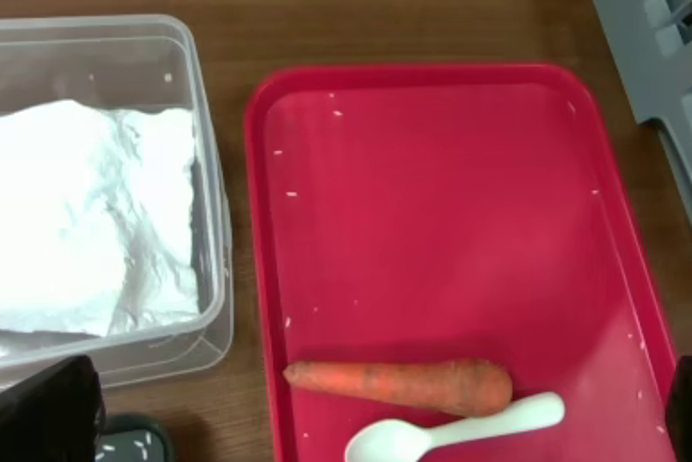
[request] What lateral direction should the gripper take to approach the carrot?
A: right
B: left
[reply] A
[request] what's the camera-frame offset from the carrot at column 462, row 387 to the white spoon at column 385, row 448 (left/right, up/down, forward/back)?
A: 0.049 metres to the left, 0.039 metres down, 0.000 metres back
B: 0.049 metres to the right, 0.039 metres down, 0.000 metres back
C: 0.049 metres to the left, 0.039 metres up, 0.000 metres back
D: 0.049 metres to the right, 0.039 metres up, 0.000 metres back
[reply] A
